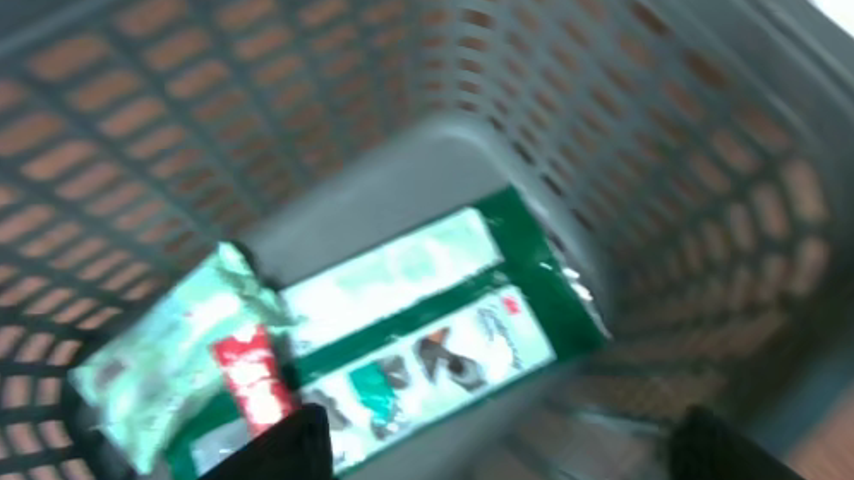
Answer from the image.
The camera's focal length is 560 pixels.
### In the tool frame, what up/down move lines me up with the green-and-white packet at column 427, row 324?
It's 15.8 cm down.

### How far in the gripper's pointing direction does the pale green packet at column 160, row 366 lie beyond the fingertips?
Roughly 21.1 cm.

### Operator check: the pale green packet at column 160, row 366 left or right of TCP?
Left, judging by the image.

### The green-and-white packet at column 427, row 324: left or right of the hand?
My answer: left.

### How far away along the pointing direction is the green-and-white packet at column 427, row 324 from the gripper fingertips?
The green-and-white packet at column 427, row 324: 25.9 cm.

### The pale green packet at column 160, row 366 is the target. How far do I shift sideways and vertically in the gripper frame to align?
Move the gripper 21.7 cm left and 15.7 cm down.

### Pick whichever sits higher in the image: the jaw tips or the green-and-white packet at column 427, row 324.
In the image, the green-and-white packet at column 427, row 324 appears higher than the jaw tips.

